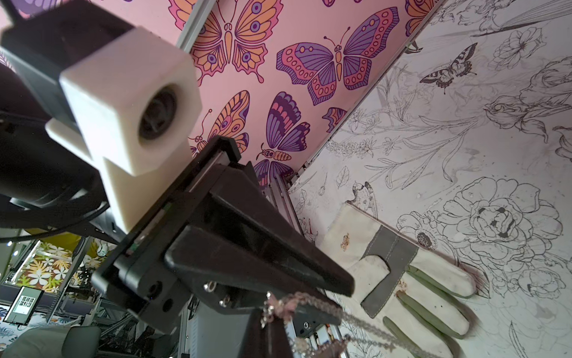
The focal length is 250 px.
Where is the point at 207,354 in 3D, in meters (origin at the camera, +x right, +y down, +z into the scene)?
(-0.210, 0.434, 0.655)

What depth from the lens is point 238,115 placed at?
639 mm

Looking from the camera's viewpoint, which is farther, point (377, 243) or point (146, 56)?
point (377, 243)

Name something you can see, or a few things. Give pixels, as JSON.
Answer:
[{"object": "necklace", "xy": [276, 303]}]

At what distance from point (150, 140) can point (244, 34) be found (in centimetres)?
55.2

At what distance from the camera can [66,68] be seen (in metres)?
0.060

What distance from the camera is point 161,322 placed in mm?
124

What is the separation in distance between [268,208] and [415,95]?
0.481m

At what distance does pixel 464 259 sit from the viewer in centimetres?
33.7

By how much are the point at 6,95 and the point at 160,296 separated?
4.48 inches

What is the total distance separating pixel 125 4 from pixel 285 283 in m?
0.597

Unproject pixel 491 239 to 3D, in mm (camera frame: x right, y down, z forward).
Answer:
(243, 67, 326)

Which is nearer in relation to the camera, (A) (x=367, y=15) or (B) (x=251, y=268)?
(B) (x=251, y=268)

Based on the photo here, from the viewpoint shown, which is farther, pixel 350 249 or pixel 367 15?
pixel 367 15

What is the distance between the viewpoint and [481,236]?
13.17 inches

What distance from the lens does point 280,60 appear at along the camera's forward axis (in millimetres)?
597

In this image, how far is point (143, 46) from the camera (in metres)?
0.070

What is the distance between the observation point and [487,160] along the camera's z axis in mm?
364
